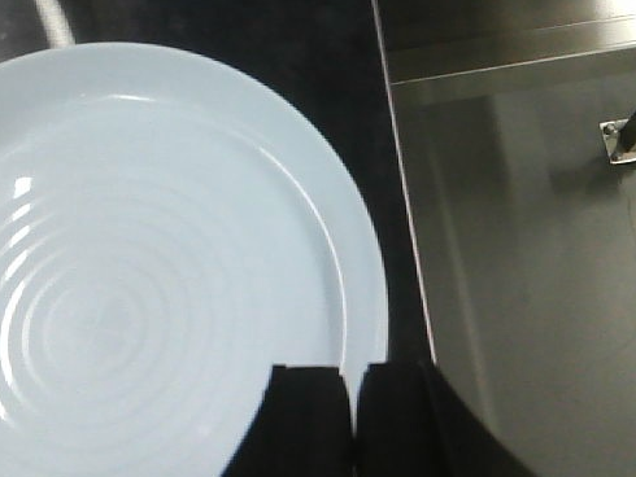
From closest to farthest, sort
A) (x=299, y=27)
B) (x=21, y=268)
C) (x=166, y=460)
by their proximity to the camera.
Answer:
1. (x=166, y=460)
2. (x=21, y=268)
3. (x=299, y=27)

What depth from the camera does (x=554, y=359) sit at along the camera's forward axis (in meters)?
0.982

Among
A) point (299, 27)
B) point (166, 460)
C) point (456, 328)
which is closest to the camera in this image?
point (166, 460)

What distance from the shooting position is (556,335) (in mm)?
994

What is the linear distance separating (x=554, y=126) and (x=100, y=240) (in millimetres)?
1029

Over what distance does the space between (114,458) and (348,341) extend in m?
0.078

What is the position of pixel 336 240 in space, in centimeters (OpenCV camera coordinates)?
(0.6, 0.1, 20.2)

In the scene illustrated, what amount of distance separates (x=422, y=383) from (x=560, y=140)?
3.573 ft

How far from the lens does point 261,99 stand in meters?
0.210

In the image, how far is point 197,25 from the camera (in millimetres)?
246

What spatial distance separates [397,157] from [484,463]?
0.149m

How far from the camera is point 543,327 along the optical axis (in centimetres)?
100.1

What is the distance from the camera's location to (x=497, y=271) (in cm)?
104.0

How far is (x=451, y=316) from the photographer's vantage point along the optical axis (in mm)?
1026

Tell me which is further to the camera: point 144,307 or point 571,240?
point 571,240

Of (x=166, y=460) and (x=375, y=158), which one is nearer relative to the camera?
(x=166, y=460)

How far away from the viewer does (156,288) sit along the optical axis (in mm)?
212

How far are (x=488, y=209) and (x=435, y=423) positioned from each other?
3.360 ft

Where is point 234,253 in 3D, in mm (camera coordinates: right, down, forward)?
(-27, 5, 212)

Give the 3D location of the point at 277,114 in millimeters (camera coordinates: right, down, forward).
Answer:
(-13, -40, 210)

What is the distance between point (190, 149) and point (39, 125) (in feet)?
0.178

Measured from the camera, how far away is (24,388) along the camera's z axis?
207 millimetres
